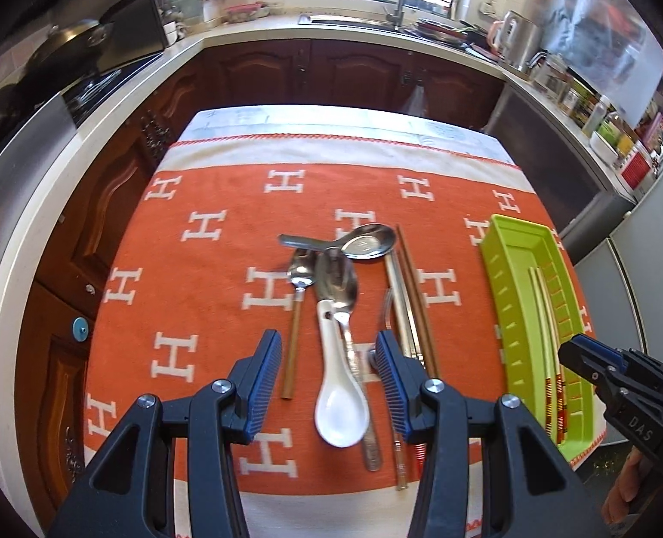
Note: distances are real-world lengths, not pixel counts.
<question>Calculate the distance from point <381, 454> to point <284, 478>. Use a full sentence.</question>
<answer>Measured point to point, point <381, 454> and point <284, 478> are 8.3 cm apart.</answer>
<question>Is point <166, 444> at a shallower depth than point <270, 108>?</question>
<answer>yes</answer>
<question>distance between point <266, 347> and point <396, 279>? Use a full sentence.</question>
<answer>The Euclidean distance from point <266, 347> to point <396, 279> measures 18.1 cm.</answer>
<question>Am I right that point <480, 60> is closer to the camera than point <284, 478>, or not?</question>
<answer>no</answer>
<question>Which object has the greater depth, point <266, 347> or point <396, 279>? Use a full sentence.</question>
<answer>Of point <266, 347> and point <396, 279>, the one sitting further away is point <396, 279>.</answer>
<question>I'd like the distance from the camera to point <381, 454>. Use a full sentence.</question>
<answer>In camera coordinates, point <381, 454> has a depth of 18.1 cm.</answer>
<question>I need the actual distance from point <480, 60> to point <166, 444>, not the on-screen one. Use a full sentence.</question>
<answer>Point <480, 60> and point <166, 444> sit about 119.6 cm from each other.</answer>
